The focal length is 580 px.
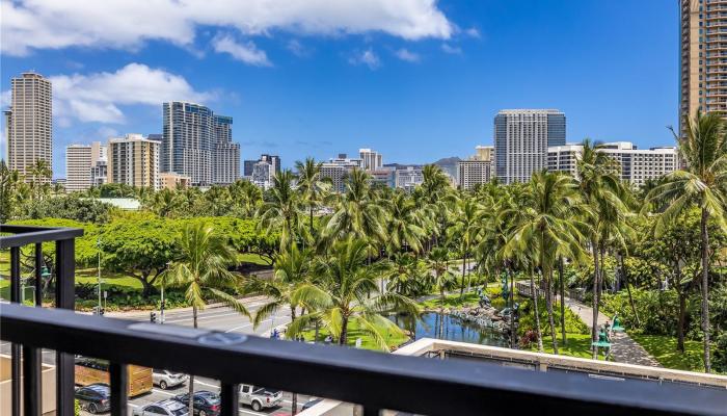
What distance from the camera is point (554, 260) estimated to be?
22453 mm

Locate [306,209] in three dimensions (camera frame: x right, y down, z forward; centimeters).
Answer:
(-400, 11, 4122)

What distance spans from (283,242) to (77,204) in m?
25.7

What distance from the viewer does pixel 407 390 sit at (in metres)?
0.80

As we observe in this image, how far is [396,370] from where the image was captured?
801mm

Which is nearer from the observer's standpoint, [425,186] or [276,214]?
[276,214]

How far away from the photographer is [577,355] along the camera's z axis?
87.3ft

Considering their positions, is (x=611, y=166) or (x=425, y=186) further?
(x=425, y=186)

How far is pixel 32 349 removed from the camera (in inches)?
46.8

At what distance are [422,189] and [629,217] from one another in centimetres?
2418

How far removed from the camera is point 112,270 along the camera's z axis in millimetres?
36094

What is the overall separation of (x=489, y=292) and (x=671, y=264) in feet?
52.5

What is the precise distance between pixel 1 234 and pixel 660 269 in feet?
104

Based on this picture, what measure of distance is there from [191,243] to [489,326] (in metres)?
20.1

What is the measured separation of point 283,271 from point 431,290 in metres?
25.2

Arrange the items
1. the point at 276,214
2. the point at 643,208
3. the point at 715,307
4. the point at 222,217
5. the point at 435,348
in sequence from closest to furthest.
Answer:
the point at 435,348, the point at 715,307, the point at 643,208, the point at 276,214, the point at 222,217

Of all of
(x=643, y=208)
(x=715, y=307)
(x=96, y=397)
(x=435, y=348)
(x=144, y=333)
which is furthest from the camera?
(x=643, y=208)

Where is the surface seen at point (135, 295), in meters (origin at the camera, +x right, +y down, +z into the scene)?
(-14.31, 5.51, 36.59)

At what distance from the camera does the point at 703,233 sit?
67.0 ft

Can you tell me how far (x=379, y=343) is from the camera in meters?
14.3

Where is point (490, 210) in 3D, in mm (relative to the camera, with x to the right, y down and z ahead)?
(7261, 148, 33281)

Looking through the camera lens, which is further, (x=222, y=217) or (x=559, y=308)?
(x=222, y=217)

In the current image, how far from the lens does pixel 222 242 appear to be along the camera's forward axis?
2050cm
